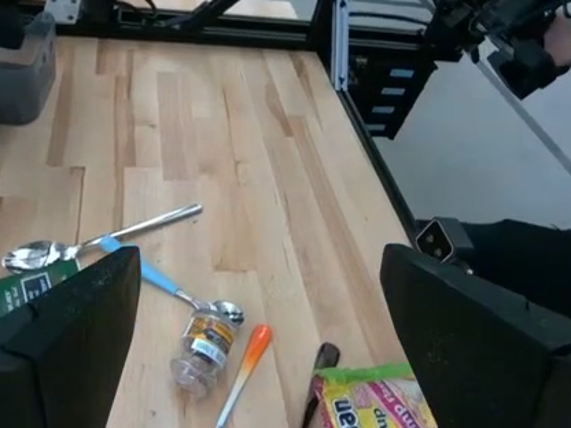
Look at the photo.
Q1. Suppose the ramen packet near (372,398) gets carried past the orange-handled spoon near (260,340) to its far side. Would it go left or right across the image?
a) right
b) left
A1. b

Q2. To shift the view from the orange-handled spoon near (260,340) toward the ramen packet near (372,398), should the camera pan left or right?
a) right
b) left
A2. a

